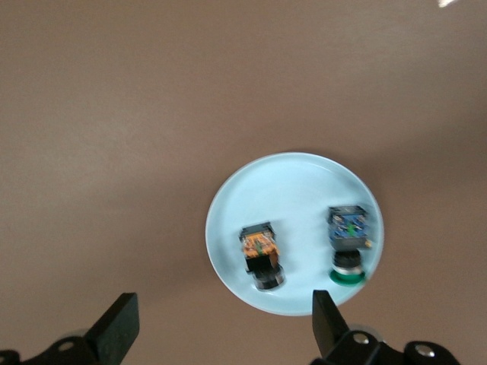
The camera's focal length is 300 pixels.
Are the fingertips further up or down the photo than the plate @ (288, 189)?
In the photo, the fingertips appear further down.
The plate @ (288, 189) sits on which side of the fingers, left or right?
Easy: right.
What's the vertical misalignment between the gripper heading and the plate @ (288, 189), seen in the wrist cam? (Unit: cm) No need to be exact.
The plate @ (288, 189) is 4 centimeters up.
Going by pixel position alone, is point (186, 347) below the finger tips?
Yes.
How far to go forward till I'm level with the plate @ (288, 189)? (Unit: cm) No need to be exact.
Roughly 15 centimeters ahead of the tips.
